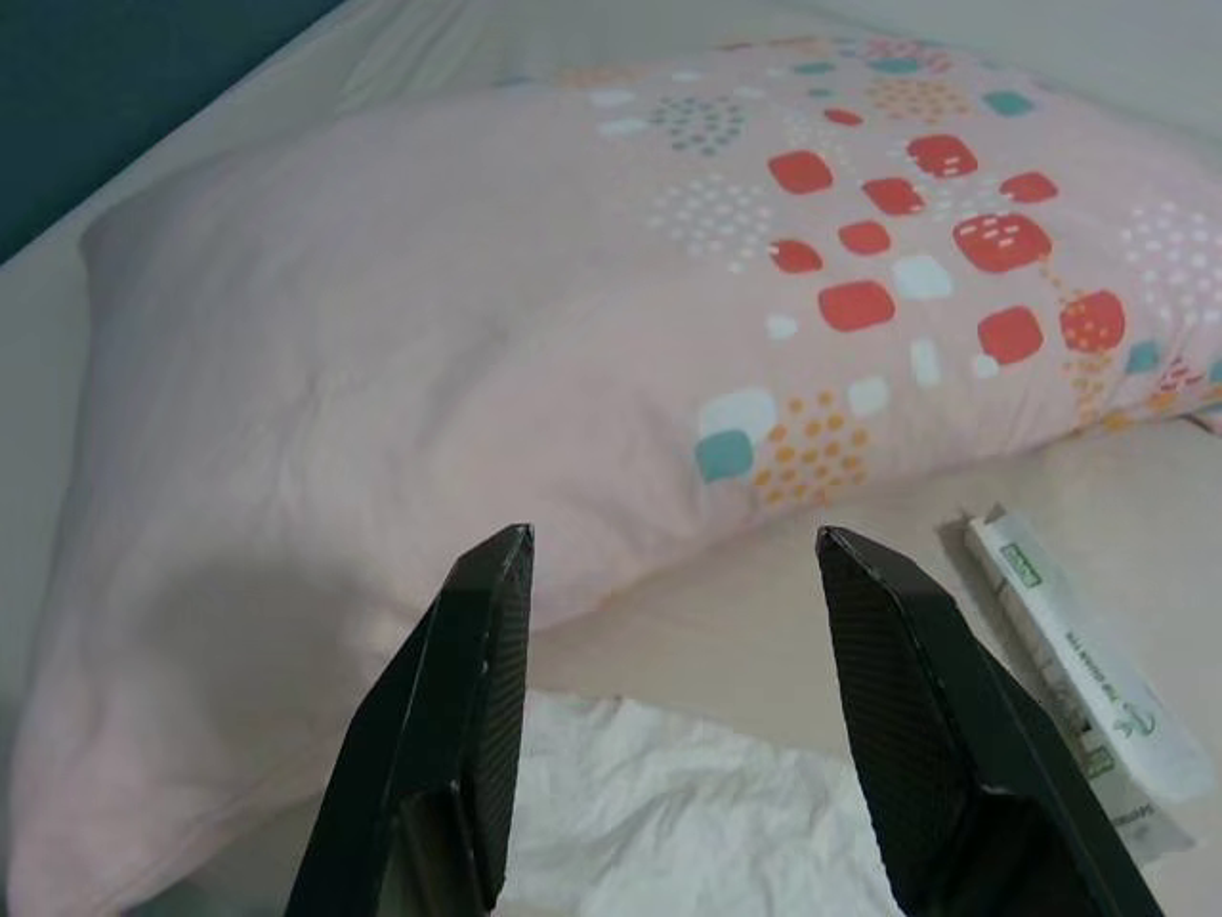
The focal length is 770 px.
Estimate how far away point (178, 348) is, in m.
0.28
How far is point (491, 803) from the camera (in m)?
0.08
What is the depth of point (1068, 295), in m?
0.30
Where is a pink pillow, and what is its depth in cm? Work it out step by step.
Position in the image: (646, 314)
Opposite edges: (49, 588), (1089, 107)
Apparent size = √((1089 - 49)² + (588 - 107)²) = 1146 px
Actual size ≈ 45.9 cm
Distance = focal length × actual size / apparent size = 770 × 45.9 / 1146 = 30.8 cm
